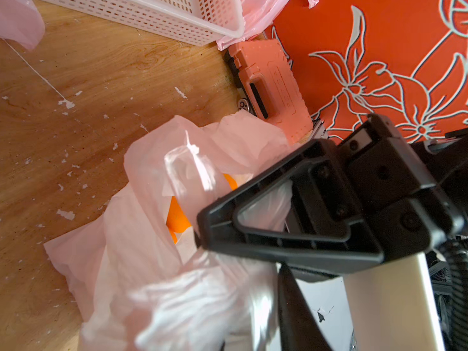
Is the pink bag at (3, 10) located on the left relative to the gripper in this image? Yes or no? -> yes
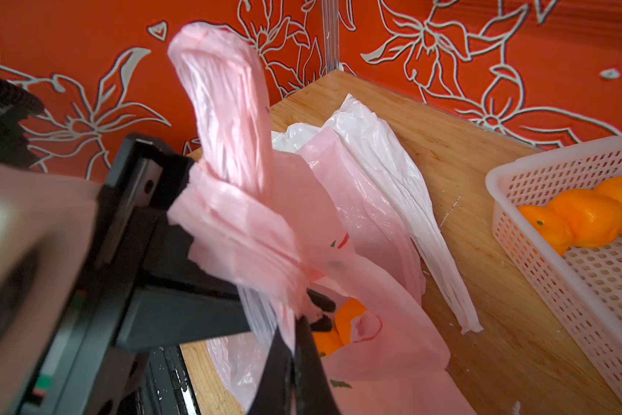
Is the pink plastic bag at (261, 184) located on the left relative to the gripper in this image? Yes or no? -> yes
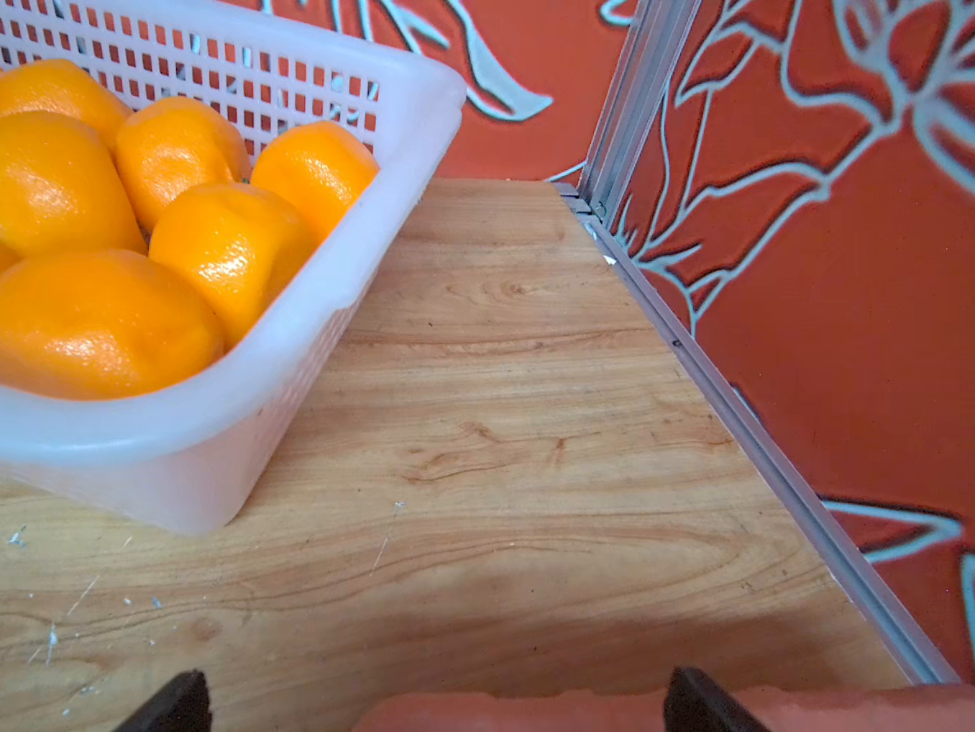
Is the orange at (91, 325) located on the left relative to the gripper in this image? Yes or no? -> yes
